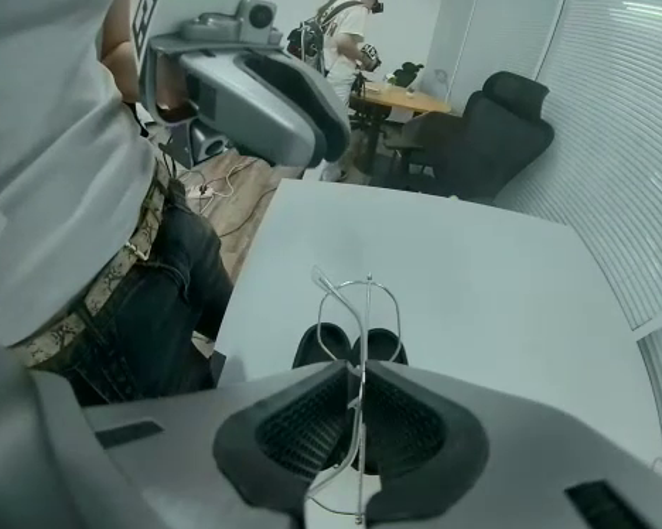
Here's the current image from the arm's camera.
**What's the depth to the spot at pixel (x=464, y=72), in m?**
1.053

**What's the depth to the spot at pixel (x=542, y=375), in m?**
0.226

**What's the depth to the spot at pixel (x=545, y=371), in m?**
0.229

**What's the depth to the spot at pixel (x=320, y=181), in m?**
0.496

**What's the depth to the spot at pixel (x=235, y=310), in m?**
0.300

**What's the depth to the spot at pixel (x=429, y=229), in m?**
0.413

